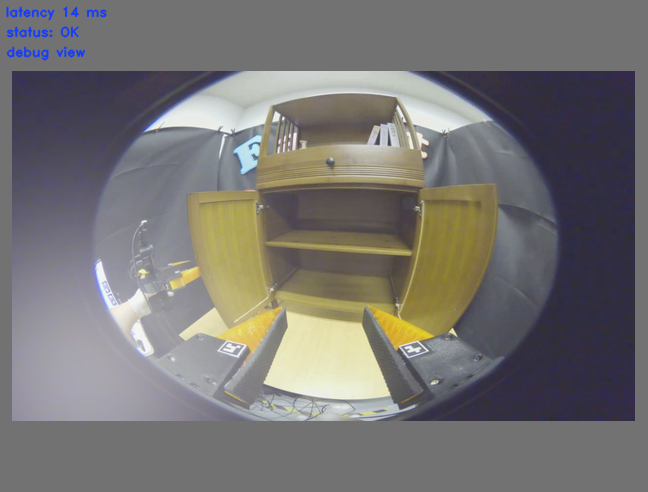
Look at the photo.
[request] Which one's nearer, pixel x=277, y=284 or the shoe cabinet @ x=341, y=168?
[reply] The shoe cabinet @ x=341, y=168
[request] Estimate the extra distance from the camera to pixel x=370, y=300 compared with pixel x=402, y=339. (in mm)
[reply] 551 millimeters
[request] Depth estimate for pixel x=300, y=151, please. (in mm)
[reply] 407 millimeters
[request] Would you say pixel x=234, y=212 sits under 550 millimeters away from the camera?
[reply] Yes
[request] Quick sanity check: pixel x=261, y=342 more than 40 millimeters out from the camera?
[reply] Yes
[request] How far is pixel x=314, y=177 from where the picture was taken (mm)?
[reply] 426 millimeters
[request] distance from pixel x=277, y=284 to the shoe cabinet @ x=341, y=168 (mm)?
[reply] 621 millimeters
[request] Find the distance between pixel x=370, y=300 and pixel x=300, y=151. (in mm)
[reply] 713 millimeters
